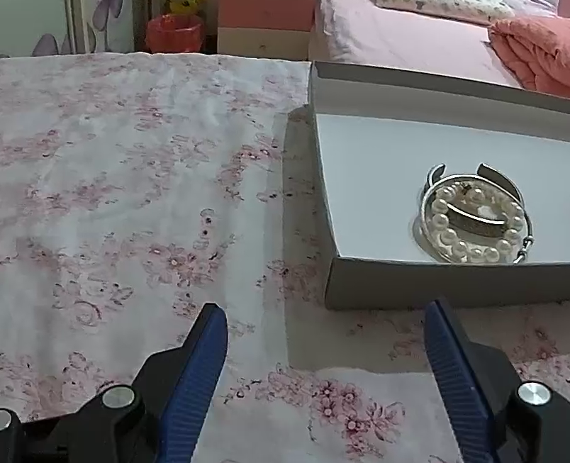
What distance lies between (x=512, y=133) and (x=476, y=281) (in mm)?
216

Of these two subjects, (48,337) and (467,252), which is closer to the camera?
(48,337)

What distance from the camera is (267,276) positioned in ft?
0.697

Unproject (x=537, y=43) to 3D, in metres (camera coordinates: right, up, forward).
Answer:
(0.785, 0.583, 1.111)

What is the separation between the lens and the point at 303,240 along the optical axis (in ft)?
0.760

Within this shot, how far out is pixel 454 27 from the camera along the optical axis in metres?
1.544

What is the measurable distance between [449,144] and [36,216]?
29.1cm

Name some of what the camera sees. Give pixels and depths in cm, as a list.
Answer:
- pink floral cloth (43, 201): 23.8 cm
- nightstand (263, 15): 178.7 cm
- pink bed (433, 37): 140.5 cm
- tray (525, 284): 19.0 cm

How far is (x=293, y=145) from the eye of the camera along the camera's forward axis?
296 mm

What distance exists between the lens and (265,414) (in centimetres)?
16.1

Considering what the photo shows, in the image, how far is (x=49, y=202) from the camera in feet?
0.778

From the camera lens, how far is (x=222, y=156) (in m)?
0.282

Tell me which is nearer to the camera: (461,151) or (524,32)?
(461,151)

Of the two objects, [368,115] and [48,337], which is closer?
[48,337]

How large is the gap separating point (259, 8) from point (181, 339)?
1889 millimetres

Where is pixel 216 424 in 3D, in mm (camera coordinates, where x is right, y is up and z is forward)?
(-27, -75, 157)

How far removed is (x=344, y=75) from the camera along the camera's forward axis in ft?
1.078

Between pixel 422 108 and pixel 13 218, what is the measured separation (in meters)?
0.313
